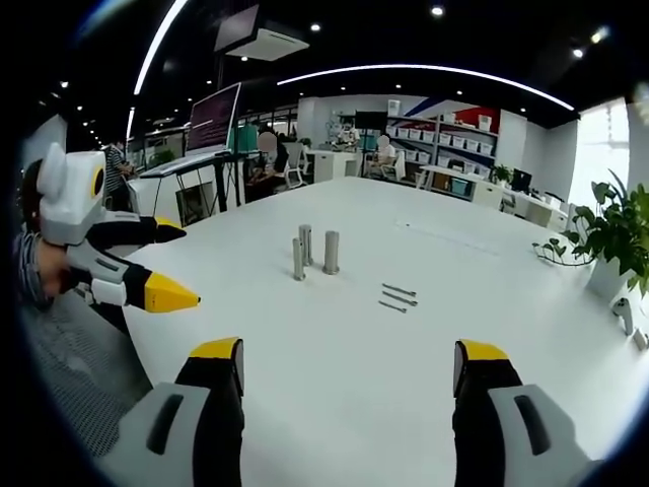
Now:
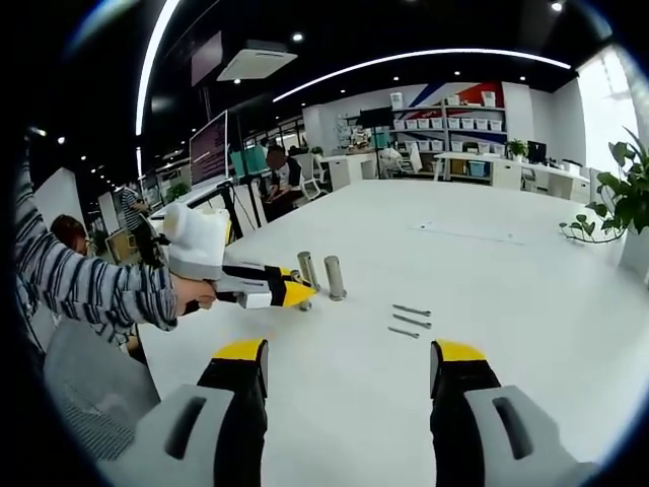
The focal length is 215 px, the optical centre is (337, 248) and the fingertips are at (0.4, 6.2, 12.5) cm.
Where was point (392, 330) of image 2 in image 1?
[382, 304]
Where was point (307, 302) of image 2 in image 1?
[301, 273]
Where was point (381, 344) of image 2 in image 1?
[371, 314]
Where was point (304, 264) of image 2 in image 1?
[304, 236]
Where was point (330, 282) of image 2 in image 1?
[326, 256]
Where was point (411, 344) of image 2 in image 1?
[399, 317]
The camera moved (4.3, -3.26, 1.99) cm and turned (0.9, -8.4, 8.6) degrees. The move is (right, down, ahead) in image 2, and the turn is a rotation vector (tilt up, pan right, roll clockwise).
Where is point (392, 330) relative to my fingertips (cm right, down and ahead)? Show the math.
In image 1: (382, 304)
Lens distortion: small
Without the rotation = (382, 304) rotated by (-0.9, 8.4, -8.6) degrees = (425, 300)
Disparity in x = 425 - 392 = 33 px
Pixels from centre = 425 - 337 = 88 px
Depth = (focal length * move right - pixels from centre * move ahead) / disparity = (215 * 4.3 - 88 * 1.99) / 33 = (924.5 - 175.12) / 33 = 749.38 / 33 = 22.7 cm
Right of the camera: about 6.3 cm
Down from the camera: about 9.4 cm
Offset = (right, down, depth) - fingertips = (6.3, 9.4, 22.7) - (0.4, 6.2, 12.5) = (5.9, 3.2, 10.2) cm
Between the fingers? no
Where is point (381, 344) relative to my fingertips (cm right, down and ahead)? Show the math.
In image 1: (371, 314)
Lens distortion: small
Without the rotation = (371, 314) rotated by (-0.9, 8.4, -8.6) degrees = (415, 312)
Disparity in x = 415 - 381 = 34 px
Pixels from centre = 415 - 337 = 78 px
Depth = (focal length * move right - pixels from centre * move ahead) / disparity = (215 * 4.3 - 78 * 1.99) / 34 = (924.5 - 155.22) / 34 = 769.28 / 34 = 22.6 cm
Right of the camera: about 5.1 cm
Down from the camera: about 11.1 cm
Offset = (right, down, depth) - fingertips = (5.1, 11.1, 22.6) - (0.4, 6.2, 12.5) = (4.7, 4.9, 10.1) cm
Between the fingers? no
